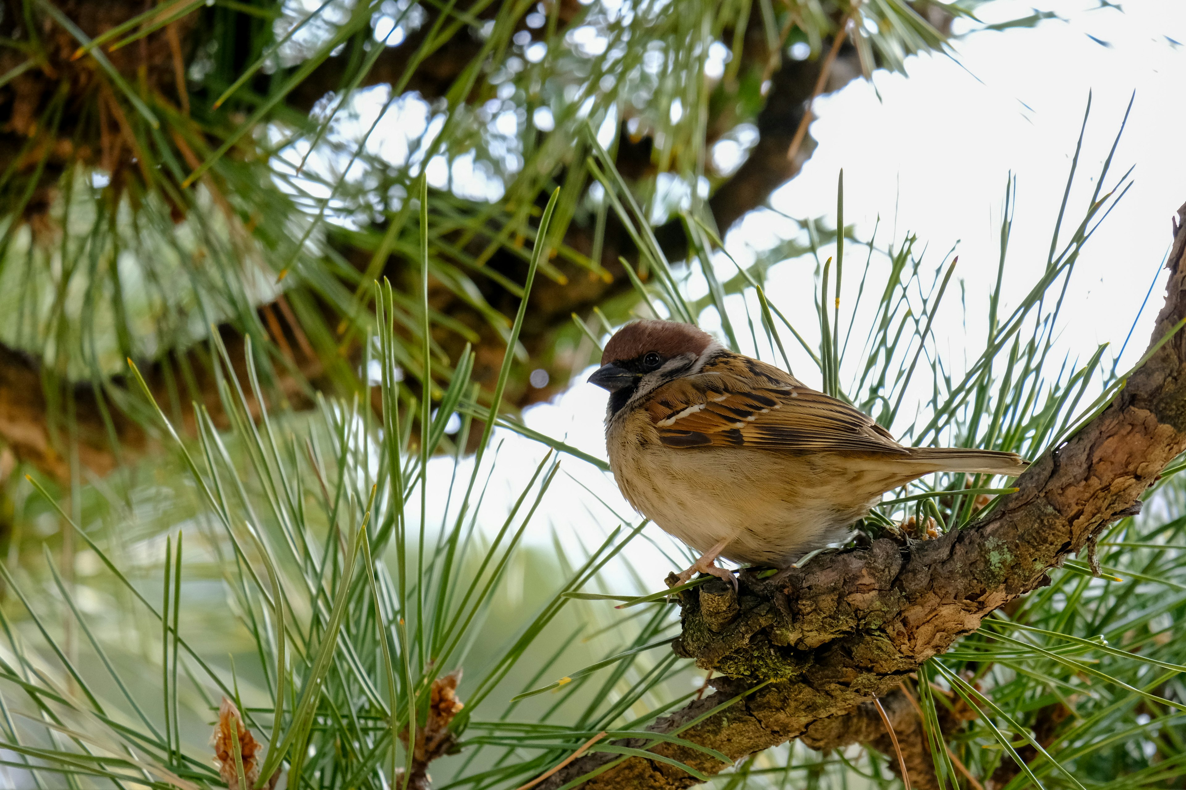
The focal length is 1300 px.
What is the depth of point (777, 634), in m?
0.298
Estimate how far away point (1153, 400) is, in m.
0.259
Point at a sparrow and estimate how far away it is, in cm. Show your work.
Position in the image: (748, 449)
Endpoints: (588, 378), (1019, 474)
Size in the image = √((1019 - 588)² + (474 - 378)²) = 442 px
Real size ≈ 13.0 cm
Depth = focal length × real size / size in the image = 1300 × 13.0 / 442 = 38.2 cm
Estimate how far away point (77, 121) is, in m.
0.435
